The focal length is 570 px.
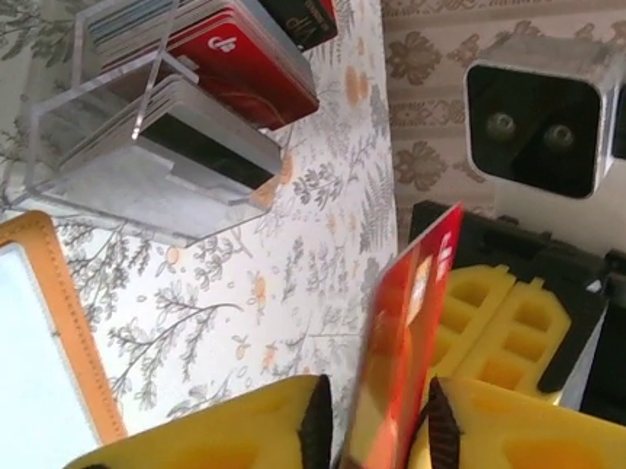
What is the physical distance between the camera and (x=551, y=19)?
62.1 centimetres

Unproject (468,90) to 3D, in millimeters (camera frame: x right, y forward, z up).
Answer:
(46, 162, 43)

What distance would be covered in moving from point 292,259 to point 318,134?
0.110 metres

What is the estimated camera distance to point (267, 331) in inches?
14.87

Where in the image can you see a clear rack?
(150,92)

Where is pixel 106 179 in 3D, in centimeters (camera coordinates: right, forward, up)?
(-7.1, 20.4, 2.0)

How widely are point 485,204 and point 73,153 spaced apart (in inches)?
23.26

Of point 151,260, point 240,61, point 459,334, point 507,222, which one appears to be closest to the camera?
point 459,334

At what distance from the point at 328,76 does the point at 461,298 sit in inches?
13.72

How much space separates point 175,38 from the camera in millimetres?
195

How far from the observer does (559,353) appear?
0.142m

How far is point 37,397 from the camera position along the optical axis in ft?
0.639

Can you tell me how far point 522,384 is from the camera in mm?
137

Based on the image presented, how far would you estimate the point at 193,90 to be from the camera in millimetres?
204

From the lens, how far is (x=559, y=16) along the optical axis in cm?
61.6

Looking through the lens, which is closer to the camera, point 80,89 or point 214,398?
point 80,89

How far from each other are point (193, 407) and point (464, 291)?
0.185 m

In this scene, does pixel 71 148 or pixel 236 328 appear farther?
pixel 236 328
